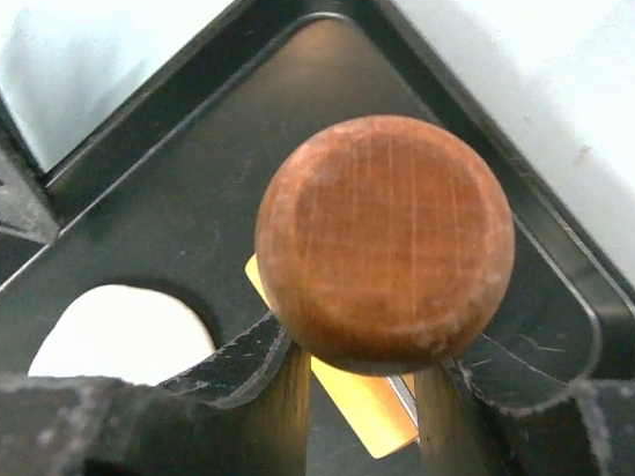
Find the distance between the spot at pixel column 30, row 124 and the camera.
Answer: 28.6 cm.
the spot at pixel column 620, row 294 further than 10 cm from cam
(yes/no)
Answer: Yes.
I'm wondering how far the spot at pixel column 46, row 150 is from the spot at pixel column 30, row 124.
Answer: 1.8 cm.
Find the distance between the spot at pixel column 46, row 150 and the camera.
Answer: 28.2 cm.
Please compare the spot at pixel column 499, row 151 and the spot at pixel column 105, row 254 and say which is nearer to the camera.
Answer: The spot at pixel column 499, row 151.
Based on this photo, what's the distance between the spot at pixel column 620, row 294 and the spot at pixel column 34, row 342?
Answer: 28.9 cm.
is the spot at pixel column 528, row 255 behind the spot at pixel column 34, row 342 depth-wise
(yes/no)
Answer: No.
